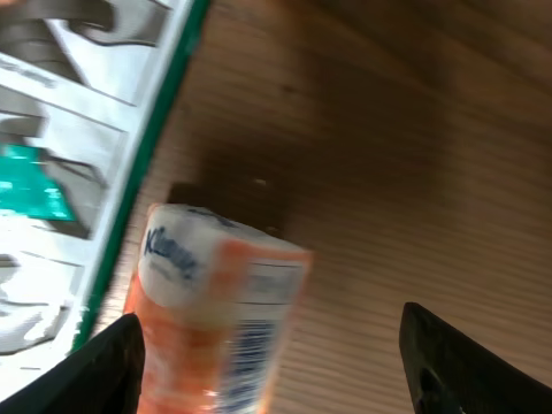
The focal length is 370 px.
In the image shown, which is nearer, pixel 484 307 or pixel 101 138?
pixel 101 138

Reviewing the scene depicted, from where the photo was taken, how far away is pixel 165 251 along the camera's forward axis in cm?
10.2

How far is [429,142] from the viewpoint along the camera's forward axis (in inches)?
5.85

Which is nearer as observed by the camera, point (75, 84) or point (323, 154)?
point (75, 84)

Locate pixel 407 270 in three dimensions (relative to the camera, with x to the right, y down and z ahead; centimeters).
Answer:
(5.3, 2.6, 15.2)

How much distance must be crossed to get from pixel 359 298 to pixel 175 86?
0.106m

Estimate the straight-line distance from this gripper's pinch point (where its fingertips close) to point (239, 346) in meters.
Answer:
0.009

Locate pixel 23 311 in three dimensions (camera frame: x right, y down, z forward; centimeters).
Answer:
(-8.3, 3.4, 11.8)

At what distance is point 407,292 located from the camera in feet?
0.501

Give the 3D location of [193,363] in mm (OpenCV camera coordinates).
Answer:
(-22, 42, 98)

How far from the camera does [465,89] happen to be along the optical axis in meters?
0.149

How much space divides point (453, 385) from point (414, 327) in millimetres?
17

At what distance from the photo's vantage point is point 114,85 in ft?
0.389

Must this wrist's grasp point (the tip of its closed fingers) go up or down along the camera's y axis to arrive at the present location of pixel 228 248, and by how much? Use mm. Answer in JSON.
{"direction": "up", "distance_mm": 24}

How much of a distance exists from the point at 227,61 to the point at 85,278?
0.091 metres

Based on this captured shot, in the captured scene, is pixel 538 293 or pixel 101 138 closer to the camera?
pixel 101 138

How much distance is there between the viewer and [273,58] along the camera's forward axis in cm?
13.7

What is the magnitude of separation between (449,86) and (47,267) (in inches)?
6.30

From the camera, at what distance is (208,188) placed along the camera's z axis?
0.138m

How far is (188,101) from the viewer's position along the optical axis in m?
0.134

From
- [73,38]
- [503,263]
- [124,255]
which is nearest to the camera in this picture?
[73,38]

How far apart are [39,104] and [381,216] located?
12.6 cm

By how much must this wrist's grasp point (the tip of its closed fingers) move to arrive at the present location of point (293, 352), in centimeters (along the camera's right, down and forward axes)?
(1.1, 2.3, 5.3)

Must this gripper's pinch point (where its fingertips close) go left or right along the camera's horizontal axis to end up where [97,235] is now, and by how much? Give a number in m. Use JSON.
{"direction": "left", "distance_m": 0.056}

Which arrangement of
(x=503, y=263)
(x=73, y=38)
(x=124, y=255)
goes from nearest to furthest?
1. (x=73, y=38)
2. (x=124, y=255)
3. (x=503, y=263)

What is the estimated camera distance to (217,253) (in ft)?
0.312

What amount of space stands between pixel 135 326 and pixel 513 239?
5.91 inches
